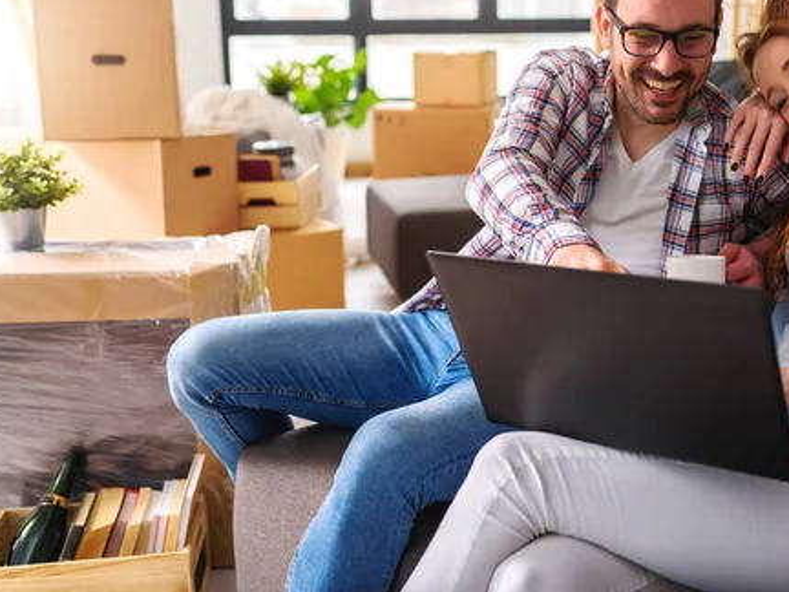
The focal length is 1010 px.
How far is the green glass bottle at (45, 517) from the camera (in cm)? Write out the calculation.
Opposite edges: (73, 446), (30, 564)
True span ≈ 19.5 cm
Apparent span = √((73 - 30)² + (564 - 446)²) = 126 px
Depth = focal length × true span / apparent span = 1010 × 19.5 / 126 = 156.3 cm
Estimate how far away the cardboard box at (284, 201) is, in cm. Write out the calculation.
Opposite edges: (238, 197), (321, 197)
True span ≈ 23.3 cm
Apparent span = 321 - 238 = 83 px
Depth = focal length × true span / apparent span = 1010 × 23.3 / 83 = 283.5 cm
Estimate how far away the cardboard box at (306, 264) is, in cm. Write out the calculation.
Opposite edges: (318, 219), (318, 309)
True span ≈ 26.0 cm
Apparent span = 309 - 219 = 90 px
Depth = focal length × true span / apparent span = 1010 × 26.0 / 90 = 291.8 cm
